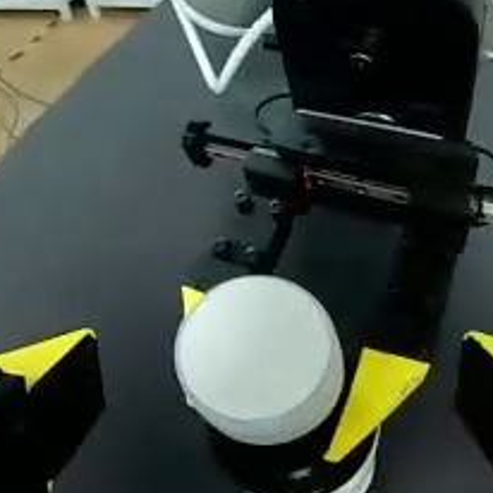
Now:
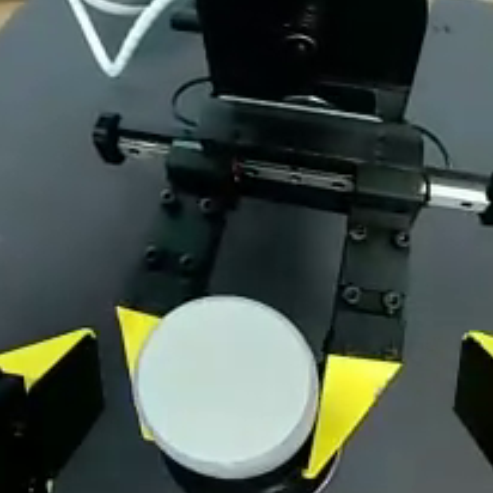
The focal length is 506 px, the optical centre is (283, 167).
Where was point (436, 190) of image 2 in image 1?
[490, 208]
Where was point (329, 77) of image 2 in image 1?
[396, 97]
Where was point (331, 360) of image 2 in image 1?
[365, 352]
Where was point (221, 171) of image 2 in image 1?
[291, 176]
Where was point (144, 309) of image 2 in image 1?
[201, 288]
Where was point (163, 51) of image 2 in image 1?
[265, 71]
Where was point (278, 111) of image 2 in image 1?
[348, 125]
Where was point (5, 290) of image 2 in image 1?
[97, 281]
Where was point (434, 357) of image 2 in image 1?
hidden
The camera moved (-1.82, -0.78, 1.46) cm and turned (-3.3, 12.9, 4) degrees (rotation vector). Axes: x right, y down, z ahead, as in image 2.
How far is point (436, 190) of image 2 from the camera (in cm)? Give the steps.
In image 1: (490, 208)
Lens distortion: too large to triangulate
Depth by eye ≈ 16.1 cm
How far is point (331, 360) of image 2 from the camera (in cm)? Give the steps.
In image 1: (365, 352)
Lens distortion: too large to triangulate
Depth by eye ≈ 12.6 cm
